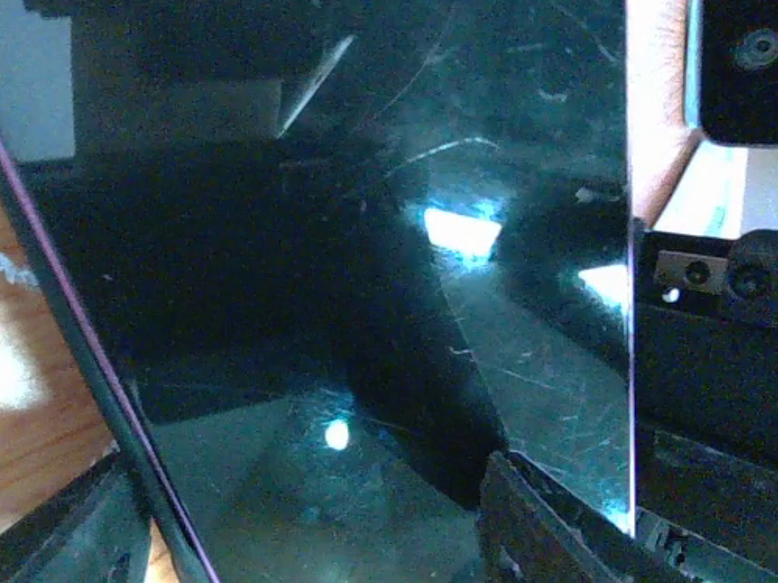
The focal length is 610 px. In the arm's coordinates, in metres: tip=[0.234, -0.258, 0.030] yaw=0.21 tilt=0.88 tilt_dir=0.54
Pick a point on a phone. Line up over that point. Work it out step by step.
Phone: pixel (339, 335)
Spot straight below the gripper: (313, 490)
Gap right in the image ≈ 0.001 m
Gap up in the image ≈ 0.025 m
Image right, in the arm's axes = (cos(yaw), sin(yaw)) = (cos(0.21), sin(0.21)) = (0.978, 0.208)
Image up, in the arm's axes = (-sin(yaw), cos(yaw)) = (-0.208, 0.978)
Move = gap right × image right + gap up × image up = 0.001 × (0.978, 0.208) + 0.025 × (-0.208, 0.978) = (-0.004, 0.025) m
Target = tip + move = (0.234, -0.258) + (-0.004, 0.025) = (0.230, -0.233) m
Distance to move = √((-0.004)² + 0.025²) = 0.025 m
Lined up before moving (within 0.02 m)? 0.025 ≥ 0.02, so no
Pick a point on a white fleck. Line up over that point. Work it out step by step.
White fleck: pixel (21, 276)
Spot straight below the gripper: (313, 490)
Gap right in the image ≈ -0.032 m
Gap up in the image ≈ 0.036 m
Image right, in the arm's axes = (cos(yaw), sin(yaw)) = (cos(0.21), sin(0.21)) = (0.978, 0.208)
Image up, in the arm's axes = (-sin(yaw), cos(yaw)) = (-0.208, 0.978)
Move = gap right × image right + gap up × image up = -0.032 × (0.978, 0.208) + 0.036 × (-0.208, 0.978) = (-0.039, 0.029) m
Target = tip + move = (0.234, -0.258) + (-0.039, 0.029) = (0.195, -0.229) m
Distance to move = √((-0.039)² + 0.029²) = 0.049 m
Lined up before moving (within 0.02 m)? 0.049 ≥ 0.02, so no
